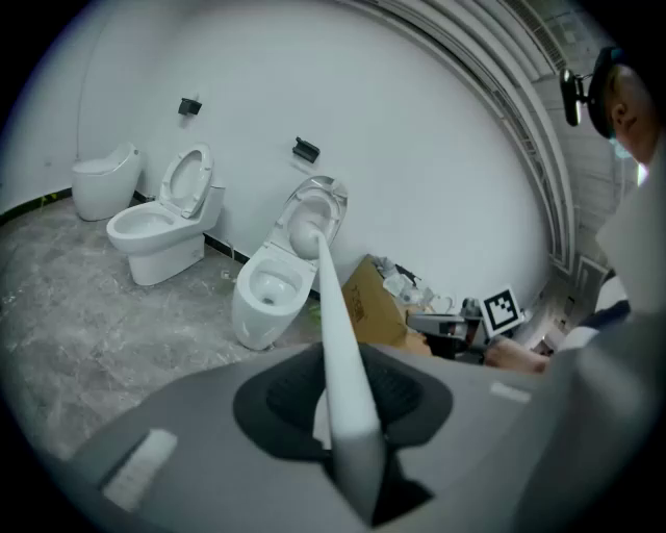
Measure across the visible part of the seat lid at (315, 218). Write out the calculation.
True span ≈ 35.7 cm
Edge pixels: (285, 203), (338, 230)
Apparent span = √((338 − 285)² + (230 − 203)²) = 59 px
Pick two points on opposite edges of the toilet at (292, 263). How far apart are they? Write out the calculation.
True span ≈ 38.5 cm
Edge pixels: (262, 243), (313, 277)
Apparent span = √((313 − 262)² + (277 − 243)²) = 61 px
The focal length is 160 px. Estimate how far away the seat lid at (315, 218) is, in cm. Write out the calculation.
Distance = focal length × true span / apparent span = 160 × 35.7 / 59 = 96.8 cm
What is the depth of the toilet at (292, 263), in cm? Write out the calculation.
Distance = focal length × true span / apparent span = 160 × 38.5 / 61 = 101.0 cm
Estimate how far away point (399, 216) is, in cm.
116.4
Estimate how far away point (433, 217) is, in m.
1.162
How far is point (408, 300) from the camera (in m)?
0.845
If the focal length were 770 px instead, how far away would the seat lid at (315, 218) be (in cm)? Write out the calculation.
Distance = focal length × true span / apparent span = 770 × 35.7 / 59 = 465.9 cm
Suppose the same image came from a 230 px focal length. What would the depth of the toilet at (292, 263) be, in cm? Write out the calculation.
Distance = focal length × true span / apparent span = 230 × 38.5 / 61 = 145.2 cm
